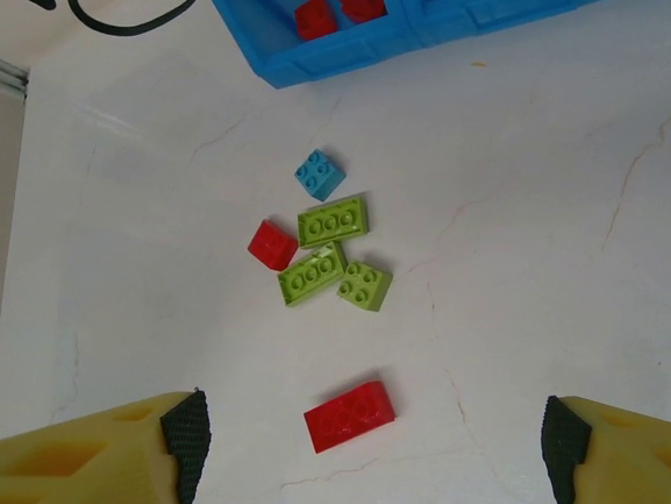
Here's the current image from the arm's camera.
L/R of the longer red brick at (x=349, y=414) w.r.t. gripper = left
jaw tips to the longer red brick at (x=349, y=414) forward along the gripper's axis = 18.0 centimeters
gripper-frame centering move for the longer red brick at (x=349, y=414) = left: 1.8 centimeters and down: 18.7 centimeters
